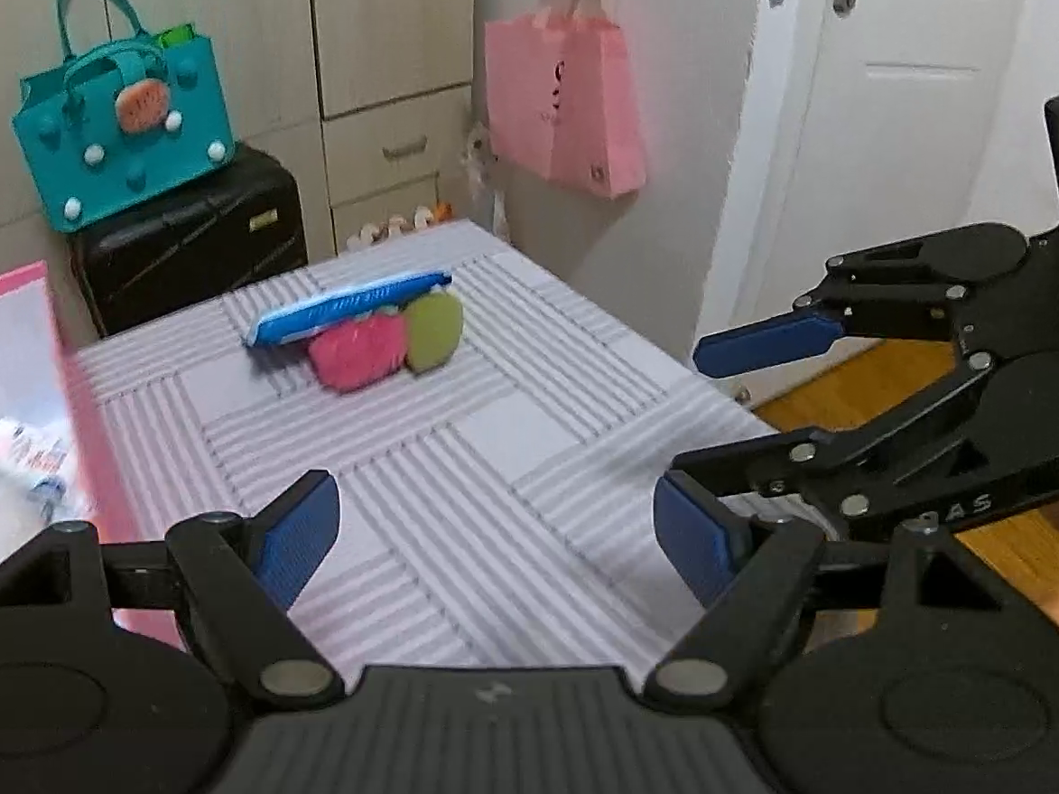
**Check whether the green soft ball @ column 435, row 331 measures more than 16 mm from side to side.**
yes

**Depth comparison between the fluffy pink ball @ column 361, row 351 and the striped grey mat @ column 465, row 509: which is farther?**
the fluffy pink ball

**camera to the pink tote distance pls
A rough figure will do.**
1038 mm

**Is the white door or the flat blue pouch the nearer one?**
the flat blue pouch

**The teal handbag or the black suitcase, farther from camera?**
the black suitcase

